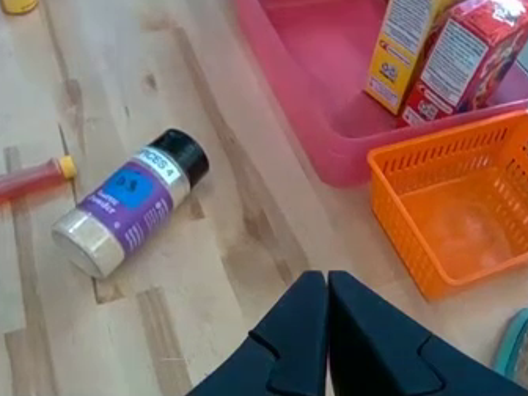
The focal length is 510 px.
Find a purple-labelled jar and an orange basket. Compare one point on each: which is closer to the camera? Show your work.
Purple-labelled jar: at (99, 234), depth ~ 31.7 cm
Orange basket: at (487, 198), depth ~ 42.2 cm
Depths: 31.7 < 42.2
Closer to the camera: purple-labelled jar
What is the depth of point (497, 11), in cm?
35.5
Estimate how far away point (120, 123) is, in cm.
42.6
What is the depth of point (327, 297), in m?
0.090
